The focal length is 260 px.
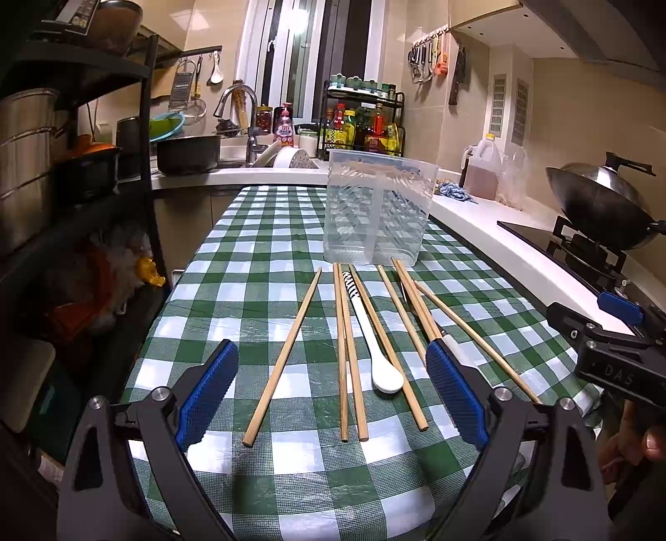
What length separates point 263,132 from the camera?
1.140m

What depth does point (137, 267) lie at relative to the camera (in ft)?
2.325

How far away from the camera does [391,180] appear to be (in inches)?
12.27

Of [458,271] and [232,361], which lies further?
[458,271]

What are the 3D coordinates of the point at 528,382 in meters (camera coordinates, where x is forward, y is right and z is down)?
(0.182, 0.194, 0.112)

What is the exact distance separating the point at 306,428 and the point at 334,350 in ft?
0.264

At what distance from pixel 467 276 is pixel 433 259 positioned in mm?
65

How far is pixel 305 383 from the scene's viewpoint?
0.604 feet

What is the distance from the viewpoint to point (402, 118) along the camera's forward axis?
44.41 inches

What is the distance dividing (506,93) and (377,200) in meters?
0.943

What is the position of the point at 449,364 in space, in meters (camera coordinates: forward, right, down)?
(0.090, 0.046, 0.037)

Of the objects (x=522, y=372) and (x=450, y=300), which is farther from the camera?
(x=450, y=300)

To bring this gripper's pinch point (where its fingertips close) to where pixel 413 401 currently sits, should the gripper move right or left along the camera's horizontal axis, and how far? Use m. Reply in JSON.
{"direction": "right", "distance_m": 0.060}

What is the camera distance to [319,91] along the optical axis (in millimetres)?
1158

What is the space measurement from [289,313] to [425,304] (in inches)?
5.74

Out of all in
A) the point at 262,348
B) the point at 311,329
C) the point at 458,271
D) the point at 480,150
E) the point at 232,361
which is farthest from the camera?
the point at 480,150

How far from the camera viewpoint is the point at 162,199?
2.269 feet

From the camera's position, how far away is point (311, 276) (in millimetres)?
323

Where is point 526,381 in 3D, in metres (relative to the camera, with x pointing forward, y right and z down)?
(0.184, 0.193, 0.111)

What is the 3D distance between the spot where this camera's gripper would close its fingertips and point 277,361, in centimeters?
9.4

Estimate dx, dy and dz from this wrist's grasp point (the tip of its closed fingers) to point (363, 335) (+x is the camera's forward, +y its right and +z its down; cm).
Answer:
(10.9, 2.9, 2.7)

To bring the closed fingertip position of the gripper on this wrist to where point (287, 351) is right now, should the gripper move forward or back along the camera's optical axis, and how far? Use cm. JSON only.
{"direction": "forward", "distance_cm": 8.0}

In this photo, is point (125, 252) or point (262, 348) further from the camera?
point (125, 252)

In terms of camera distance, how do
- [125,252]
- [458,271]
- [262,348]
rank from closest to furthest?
[262,348], [458,271], [125,252]

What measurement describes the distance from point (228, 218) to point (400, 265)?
35.8cm

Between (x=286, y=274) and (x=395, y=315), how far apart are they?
143mm

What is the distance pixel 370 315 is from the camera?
25.9 cm
